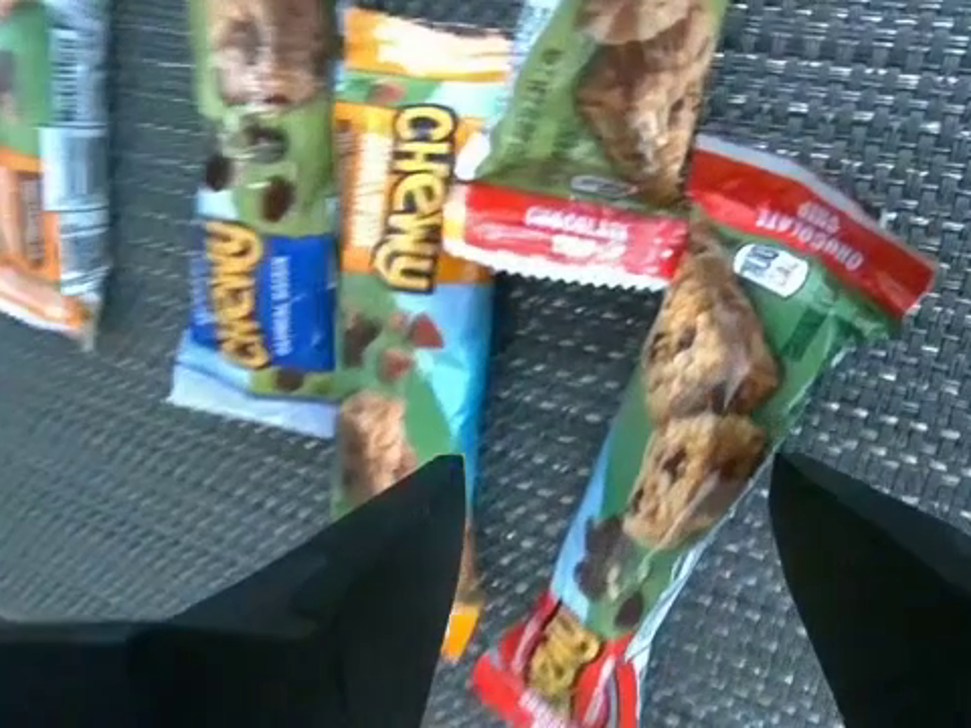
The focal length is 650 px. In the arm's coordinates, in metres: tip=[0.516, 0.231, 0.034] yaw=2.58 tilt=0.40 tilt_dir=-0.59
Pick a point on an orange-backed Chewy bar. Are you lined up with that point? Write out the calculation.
Orange-backed Chewy bar: pixel (395, 263)
Where the gripper would land: (632, 455)
Gap right in the picture ≈ -0.044 m
Gap up in the picture ≈ 0.033 m
Picture right, in the arm's axes = (cos(yaw), sin(yaw)) = (cos(2.58), sin(2.58)) = (-0.846, 0.533)
Picture up, in the arm's axes = (-sin(yaw), cos(yaw)) = (-0.533, -0.846)
Move = gap right × picture right + gap up × picture up = -0.044 × (-0.846, 0.533) + 0.033 × (-0.533, -0.846) = (0.020, -0.051) m
Goal = tip + move = (0.516, 0.231) + (0.020, -0.051) = (0.536, 0.180) m
Distance to move = √(0.020² + (-0.051)²) = 0.055 m
Lined up (within 0.02 m)? 0.055 ≥ 0.02, so no
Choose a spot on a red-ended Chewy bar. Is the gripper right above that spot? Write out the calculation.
Red-ended Chewy bar: pixel (711, 423)
Where the gripper would land: (632, 455)
Gap right in the picture ≈ 0.014 m
Gap up in the picture ≈ 0.010 m
Picture right, in the arm's axes = (cos(yaw), sin(yaw)) = (cos(2.58), sin(2.58)) = (-0.846, 0.533)
Picture up, in the arm's axes = (-sin(yaw), cos(yaw)) = (-0.533, -0.846)
Move = gap right × picture right + gap up × picture up = 0.014 × (-0.846, 0.533) + 0.010 × (-0.533, -0.846) = (-0.017, -0.001) m
Goal = tip + move = (0.516, 0.231) + (-0.017, -0.001) = (0.499, 0.230) m
Distance to move = √((-0.017)² + (-0.001)²) = 0.017 m
Lined up (within 0.02 m)? 0.017 < 0.02, so yes
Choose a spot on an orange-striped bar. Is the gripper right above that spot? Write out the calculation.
Orange-striped bar: pixel (31, 183)
Where the gripper would land: (632, 455)
Gap right in the picture ≈ -0.140 m
Gap up in the picture ≈ 0.044 m
Picture right, in the arm's axes = (cos(yaw), sin(yaw)) = (cos(2.58), sin(2.58)) = (-0.846, 0.533)
Picture up, in the arm's axes = (-sin(yaw), cos(yaw)) = (-0.533, -0.846)
Move = gap right × picture right + gap up × picture up = -0.140 × (-0.846, 0.533) + 0.044 × (-0.533, -0.846) = (0.095, -0.112) m
Goal = tip + move = (0.516, 0.231) + (0.095, -0.112) = (0.611, 0.119) m
Distance to move = √(0.095² + (-0.112)²) = 0.147 m
Lined up (within 0.02 m)? 0.147 ≥ 0.02, so no
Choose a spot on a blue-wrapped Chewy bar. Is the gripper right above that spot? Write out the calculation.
Blue-wrapped Chewy bar: pixel (255, 304)
Where the gripper would land: (632, 455)
Gap right in the picture ≈ -0.079 m
Gap up in the picture ≈ 0.021 m
Picture right, in the arm's axes = (cos(yaw), sin(yaw)) = (cos(2.58), sin(2.58)) = (-0.846, 0.533)
Picture up, in the arm's axes = (-sin(yaw), cos(yaw)) = (-0.533, -0.846)
Move = gap right × picture right + gap up × picture up = -0.079 × (-0.846, 0.533) + 0.021 × (-0.533, -0.846) = (0.056, -0.060) m
Goal = tip + move = (0.516, 0.231) + (0.056, -0.060) = (0.572, 0.171) m
Distance to move = √(0.056² + (-0.060)²) = 0.082 m
Lined up (within 0.02 m)? 0.082 ≥ 0.02, so no
